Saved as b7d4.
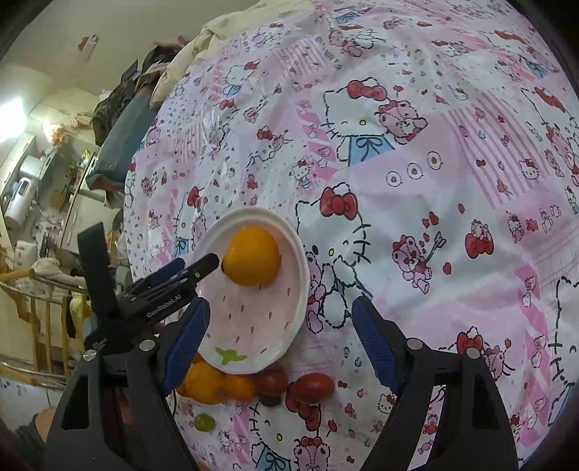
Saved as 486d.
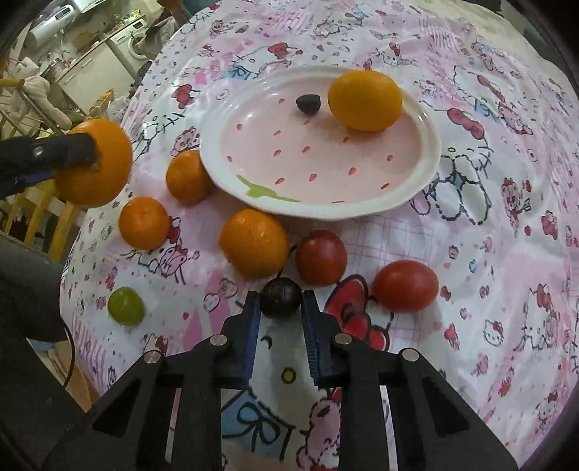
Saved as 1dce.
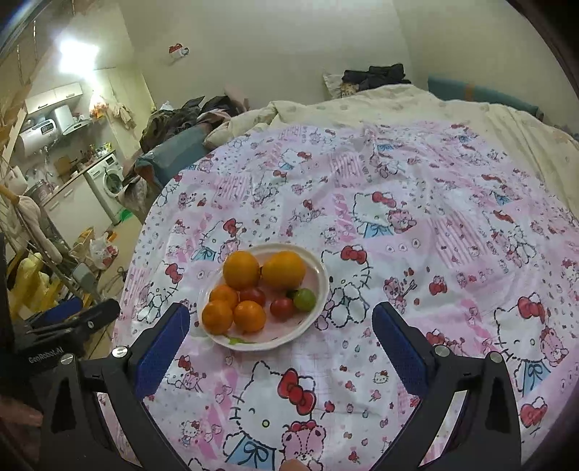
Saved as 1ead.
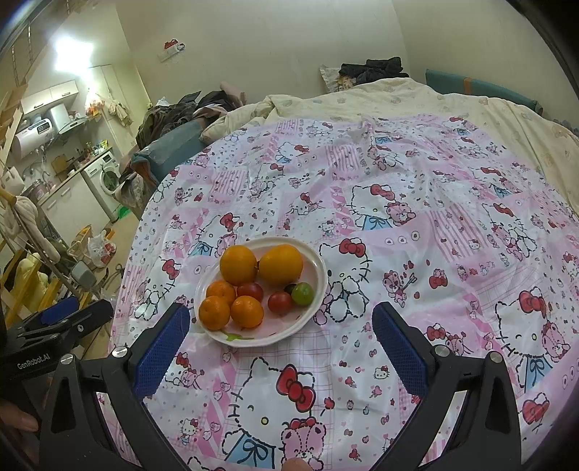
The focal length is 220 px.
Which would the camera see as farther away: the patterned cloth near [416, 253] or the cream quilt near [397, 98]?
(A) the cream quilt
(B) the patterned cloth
A
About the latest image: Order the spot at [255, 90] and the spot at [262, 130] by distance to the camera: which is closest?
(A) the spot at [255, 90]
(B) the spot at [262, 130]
B
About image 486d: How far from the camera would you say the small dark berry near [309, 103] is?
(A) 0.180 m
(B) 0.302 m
A
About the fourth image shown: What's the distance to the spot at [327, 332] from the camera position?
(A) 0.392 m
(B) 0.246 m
B
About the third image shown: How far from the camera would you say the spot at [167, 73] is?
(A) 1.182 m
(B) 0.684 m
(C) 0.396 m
A
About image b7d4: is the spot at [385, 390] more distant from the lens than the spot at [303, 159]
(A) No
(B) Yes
A
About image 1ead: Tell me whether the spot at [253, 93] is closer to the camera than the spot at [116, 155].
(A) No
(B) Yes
B
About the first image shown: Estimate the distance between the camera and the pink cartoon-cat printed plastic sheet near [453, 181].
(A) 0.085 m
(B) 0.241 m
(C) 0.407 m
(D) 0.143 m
D
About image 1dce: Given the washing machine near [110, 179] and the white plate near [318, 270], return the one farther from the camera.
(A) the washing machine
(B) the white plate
A
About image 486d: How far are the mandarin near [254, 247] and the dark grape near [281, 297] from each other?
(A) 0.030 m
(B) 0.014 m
A
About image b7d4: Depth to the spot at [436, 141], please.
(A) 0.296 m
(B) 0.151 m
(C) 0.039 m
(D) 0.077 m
B
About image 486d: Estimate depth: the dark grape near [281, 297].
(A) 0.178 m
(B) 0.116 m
B
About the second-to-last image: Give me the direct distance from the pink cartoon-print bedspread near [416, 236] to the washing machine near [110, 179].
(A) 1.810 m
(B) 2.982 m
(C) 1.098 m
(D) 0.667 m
B
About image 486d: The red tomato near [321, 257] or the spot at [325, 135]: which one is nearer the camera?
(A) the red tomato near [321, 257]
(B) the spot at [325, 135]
A
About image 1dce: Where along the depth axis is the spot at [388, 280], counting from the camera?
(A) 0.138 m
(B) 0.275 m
B
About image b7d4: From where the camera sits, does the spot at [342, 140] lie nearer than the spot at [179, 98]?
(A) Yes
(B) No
A
